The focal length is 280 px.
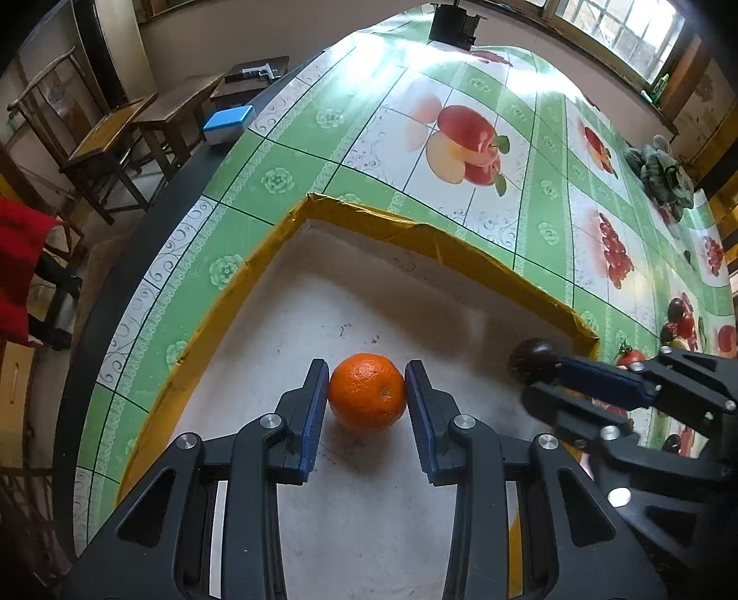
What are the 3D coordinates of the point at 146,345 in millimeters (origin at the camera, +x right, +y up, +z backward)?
(-125, -25, -126)

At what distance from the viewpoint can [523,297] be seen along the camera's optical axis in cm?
13.1

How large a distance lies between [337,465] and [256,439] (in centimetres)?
7.5

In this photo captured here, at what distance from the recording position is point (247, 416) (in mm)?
129

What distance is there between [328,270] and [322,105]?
138 mm

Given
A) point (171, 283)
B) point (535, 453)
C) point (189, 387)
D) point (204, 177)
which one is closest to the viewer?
point (535, 453)

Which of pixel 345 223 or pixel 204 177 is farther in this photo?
pixel 204 177

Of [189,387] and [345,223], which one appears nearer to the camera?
[189,387]

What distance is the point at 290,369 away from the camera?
14.0 cm

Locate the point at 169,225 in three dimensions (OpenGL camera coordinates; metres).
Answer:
(-0.147, 0.056, -0.170)

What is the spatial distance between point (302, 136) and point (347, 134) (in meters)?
0.032

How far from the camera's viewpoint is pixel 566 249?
19.5 cm

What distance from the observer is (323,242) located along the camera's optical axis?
16.4 cm

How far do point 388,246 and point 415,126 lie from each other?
0.113 metres

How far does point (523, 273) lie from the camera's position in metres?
0.182

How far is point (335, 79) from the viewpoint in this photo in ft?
0.614

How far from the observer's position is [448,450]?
0.071m

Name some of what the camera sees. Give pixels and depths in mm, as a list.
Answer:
- dark brown round fruit (532, 360): 111 mm
- blue-lidded box (229, 123): 183 mm
